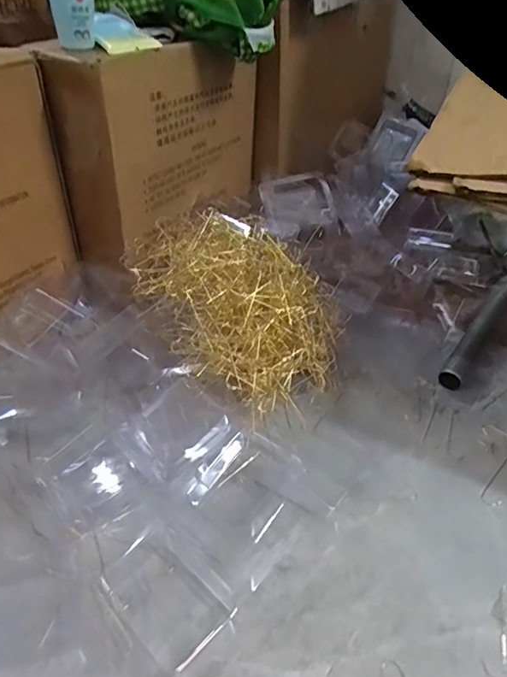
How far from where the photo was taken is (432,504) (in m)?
0.404

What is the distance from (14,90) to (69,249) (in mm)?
164

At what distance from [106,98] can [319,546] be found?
0.421m

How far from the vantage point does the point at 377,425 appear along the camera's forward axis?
1.530ft

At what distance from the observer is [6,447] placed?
0.434 meters

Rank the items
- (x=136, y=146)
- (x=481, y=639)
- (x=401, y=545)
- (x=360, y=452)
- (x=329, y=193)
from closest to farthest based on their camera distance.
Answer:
(x=481, y=639) → (x=401, y=545) → (x=360, y=452) → (x=136, y=146) → (x=329, y=193)

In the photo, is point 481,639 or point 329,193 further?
point 329,193

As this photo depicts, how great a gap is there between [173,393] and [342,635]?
21.8 centimetres

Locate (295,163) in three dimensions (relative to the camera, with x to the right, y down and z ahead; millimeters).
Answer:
(61, -257, 725)

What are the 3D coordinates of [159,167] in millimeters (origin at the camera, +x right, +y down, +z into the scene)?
(-103, -188, 542)

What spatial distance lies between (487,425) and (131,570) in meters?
0.337

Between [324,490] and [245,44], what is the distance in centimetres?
45.4

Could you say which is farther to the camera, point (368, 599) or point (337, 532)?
point (337, 532)

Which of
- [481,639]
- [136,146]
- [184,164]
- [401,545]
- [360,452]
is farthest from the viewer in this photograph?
[184,164]

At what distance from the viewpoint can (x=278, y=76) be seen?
64.0cm

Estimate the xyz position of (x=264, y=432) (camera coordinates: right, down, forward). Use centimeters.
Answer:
(1.0, 8.1, 44.1)

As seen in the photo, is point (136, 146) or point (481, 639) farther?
point (136, 146)

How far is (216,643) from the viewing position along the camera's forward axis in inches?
12.54

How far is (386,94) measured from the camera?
2.945ft

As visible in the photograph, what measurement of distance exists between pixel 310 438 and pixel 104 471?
177mm

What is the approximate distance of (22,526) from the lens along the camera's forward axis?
380 mm

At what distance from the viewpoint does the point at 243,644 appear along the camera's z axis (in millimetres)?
319

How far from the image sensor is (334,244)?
637 mm
